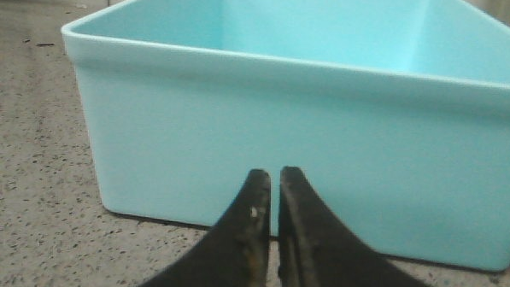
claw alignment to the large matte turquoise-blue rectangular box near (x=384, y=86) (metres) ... right: 0.048, up: 0.015
